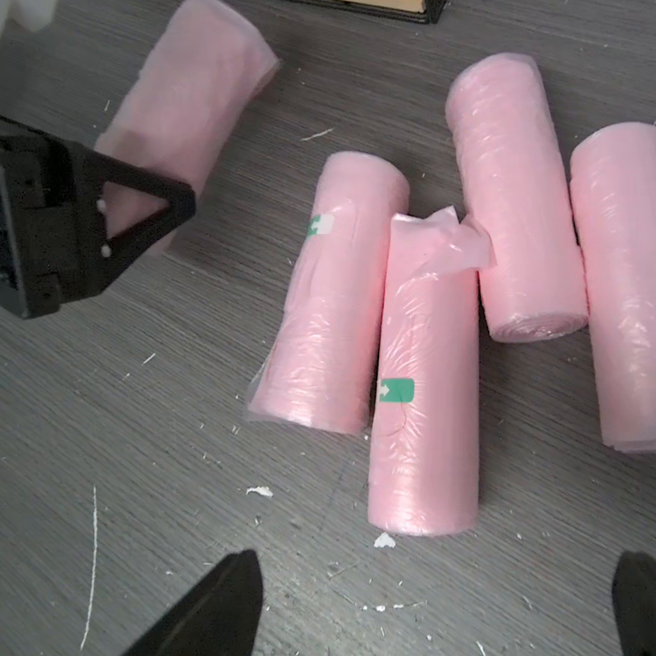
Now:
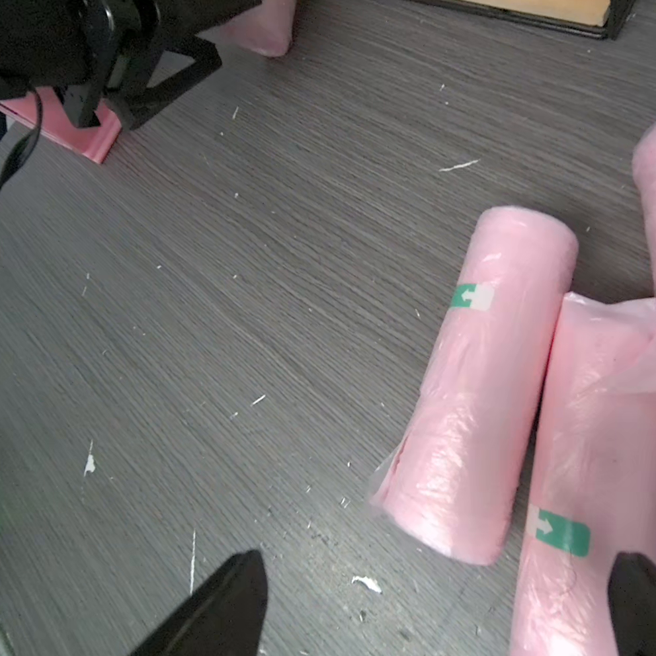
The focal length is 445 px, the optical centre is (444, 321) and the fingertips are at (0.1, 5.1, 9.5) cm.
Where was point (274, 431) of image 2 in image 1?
[166, 383]
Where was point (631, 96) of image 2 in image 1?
[450, 68]
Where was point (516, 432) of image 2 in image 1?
[363, 328]
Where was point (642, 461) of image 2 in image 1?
[454, 327]
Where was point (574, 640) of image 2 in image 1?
[406, 463]
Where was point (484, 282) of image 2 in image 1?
[326, 212]
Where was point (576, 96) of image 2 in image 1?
[408, 70]
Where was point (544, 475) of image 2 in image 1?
[384, 352]
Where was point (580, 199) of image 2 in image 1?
[416, 152]
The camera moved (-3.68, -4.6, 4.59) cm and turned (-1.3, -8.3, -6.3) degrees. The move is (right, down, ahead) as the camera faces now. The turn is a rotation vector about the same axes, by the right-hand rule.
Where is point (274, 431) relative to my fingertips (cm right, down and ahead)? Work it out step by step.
Match in image 1: (166, 383)
Lens distortion: small
Without the rotation = (166, 383) rotated by (1.3, 8.3, 6.3) degrees = (245, 343)
Parallax in y = 343 - 431 = -88 px
Pixels from centre = 343 - 321 = 22 px
Depth = (focal length × move down - pixels from centre × move ahead) / parallax = (445 × (-4.6) - 22 × 4.59) / (-88) = (-2047 - 100.98) / (-88) = -2147.98 / (-88) = 24.4 cm
Right of the camera ≈ -9.3 cm
Down from the camera ≈ 5.6 cm
From the fingertips = (right, down, depth) - fingertips = (-9.3, 5.6, 24.4) - (0.1, 5.1, 9.5) = (-9.4, 0.5, 14.9) cm
Would the fingertips close on that exact spot? no
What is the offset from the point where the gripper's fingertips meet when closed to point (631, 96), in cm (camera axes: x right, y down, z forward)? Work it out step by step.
Match in image 1: (450, 68)
Lens distortion: small
Without the rotation = (450, 68) rotated by (1.3, 8.3, 6.3) degrees = (545, 56)
Parallax in x = 545 - 631 = -86 px
Pixels from centre = 545 - 444 = 101 px
Depth = (focal length × move right - pixels from centre × move ahead) / parallax = (445 × (-3.68) - 101 × 4.59) / (-86) = (-1637.6 - 463.59) / (-86) = -2101.19 / (-86) = 24.4 cm
Right of the camera ≈ 10.3 cm
Down from the camera ≈ -11.5 cm
From the fingertips = (right, down, depth) - fingertips = (10.3, -11.5, 24.4) - (0.1, 5.1, 9.5) = (10.2, -16.6, 14.9) cm
Would the fingertips close on that exact spot? no
